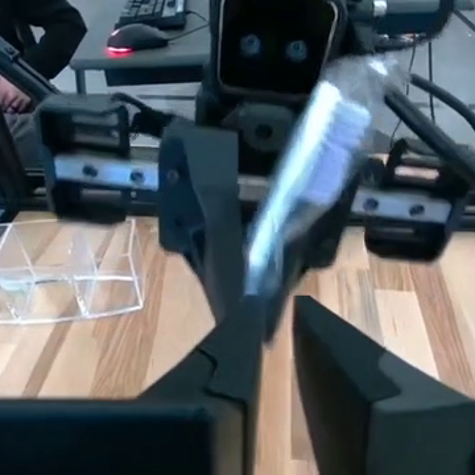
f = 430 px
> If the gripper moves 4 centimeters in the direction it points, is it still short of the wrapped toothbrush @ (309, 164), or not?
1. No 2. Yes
1
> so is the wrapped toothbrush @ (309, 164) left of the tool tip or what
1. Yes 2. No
2
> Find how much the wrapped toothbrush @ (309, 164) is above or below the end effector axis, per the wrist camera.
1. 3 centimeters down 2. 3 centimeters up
2
